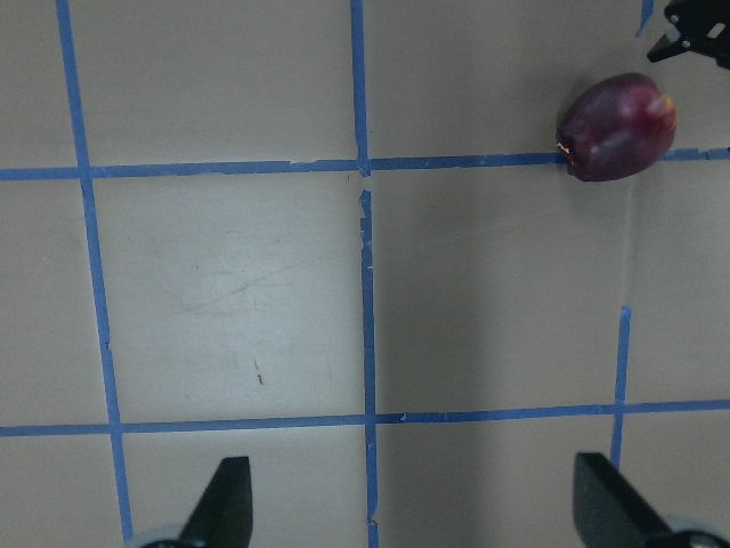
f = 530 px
delta to the dark maroon apple (gripper frame)	right: 17.6 centimeters, up: 14.2 centimeters, forward: 26.3 centimeters
